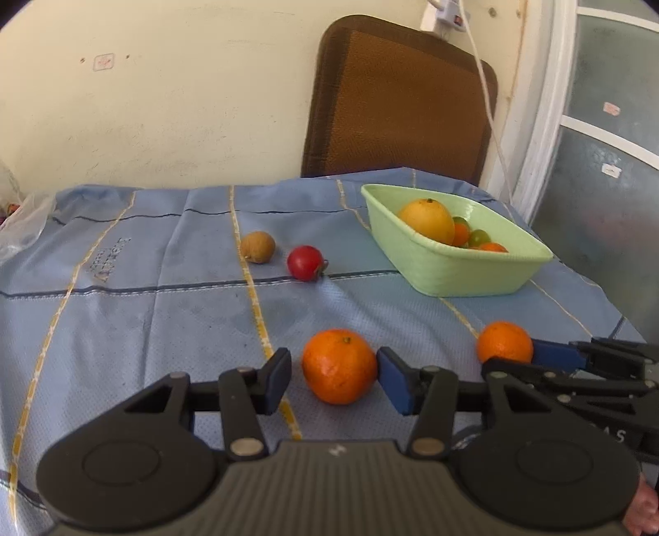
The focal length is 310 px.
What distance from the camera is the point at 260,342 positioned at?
17.9 cm

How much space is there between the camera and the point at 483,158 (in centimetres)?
55.6

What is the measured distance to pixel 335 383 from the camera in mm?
133

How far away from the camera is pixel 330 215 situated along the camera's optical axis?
374 mm

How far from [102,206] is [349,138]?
379 mm

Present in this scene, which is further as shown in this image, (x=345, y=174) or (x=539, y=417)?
(x=345, y=174)

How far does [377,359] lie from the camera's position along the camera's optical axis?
0.15m

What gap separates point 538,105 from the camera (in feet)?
1.54

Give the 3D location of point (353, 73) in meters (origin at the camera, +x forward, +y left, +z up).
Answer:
(0.374, -0.024, 0.308)

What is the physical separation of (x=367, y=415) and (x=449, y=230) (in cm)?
20.5

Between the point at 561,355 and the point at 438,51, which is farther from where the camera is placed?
the point at 438,51

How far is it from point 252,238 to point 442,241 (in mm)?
176

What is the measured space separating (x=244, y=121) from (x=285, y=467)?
0.45m

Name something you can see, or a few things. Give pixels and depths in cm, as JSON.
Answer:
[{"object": "red fruit", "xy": [305, 263], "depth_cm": 23.0}, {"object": "light green basket", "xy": [453, 274], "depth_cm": 22.7}, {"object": "brown round fruit", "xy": [258, 246], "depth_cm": 24.3}]

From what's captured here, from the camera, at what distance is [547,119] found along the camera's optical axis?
439 mm

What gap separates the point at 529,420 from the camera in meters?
0.06

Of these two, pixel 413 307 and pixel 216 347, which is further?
pixel 413 307

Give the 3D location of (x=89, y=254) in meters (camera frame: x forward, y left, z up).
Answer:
(0.223, 0.238, 0.028)
